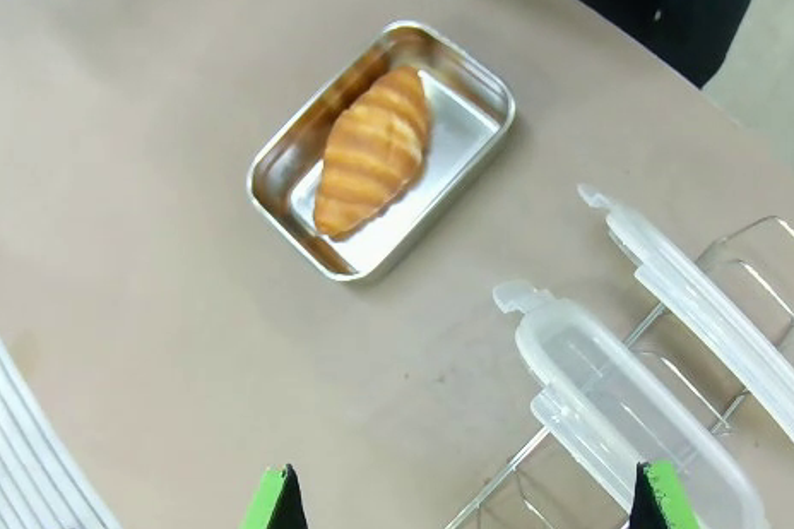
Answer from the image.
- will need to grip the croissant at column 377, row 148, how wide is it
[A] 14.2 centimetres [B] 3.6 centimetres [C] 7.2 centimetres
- [C]
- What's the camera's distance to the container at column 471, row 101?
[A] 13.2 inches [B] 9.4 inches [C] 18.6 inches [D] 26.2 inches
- [C]
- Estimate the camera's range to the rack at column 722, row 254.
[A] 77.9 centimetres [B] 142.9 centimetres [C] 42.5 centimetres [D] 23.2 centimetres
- [C]
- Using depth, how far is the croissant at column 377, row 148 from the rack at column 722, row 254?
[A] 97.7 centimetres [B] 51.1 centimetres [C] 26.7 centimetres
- [C]
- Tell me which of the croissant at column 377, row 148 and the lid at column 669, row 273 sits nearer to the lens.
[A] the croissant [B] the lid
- [B]
